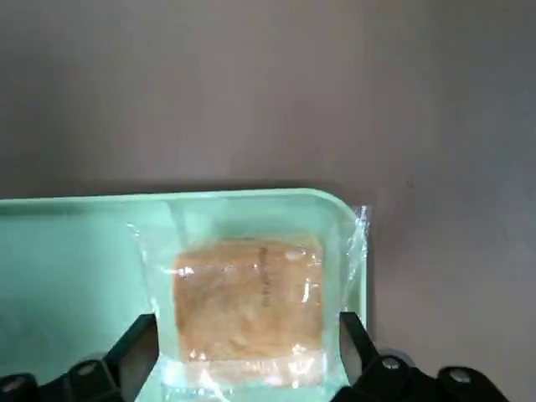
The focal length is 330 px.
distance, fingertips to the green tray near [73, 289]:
0.136 m
